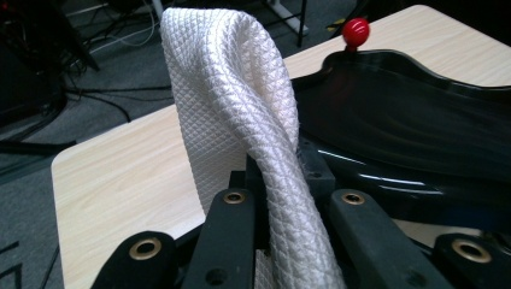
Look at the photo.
To move the red knob closer to the middle of the picture, which way would it have to go, left or right?
left

Looking at a transparency of this image from the side where it reads correctly, is the red knob to the right or left?
right

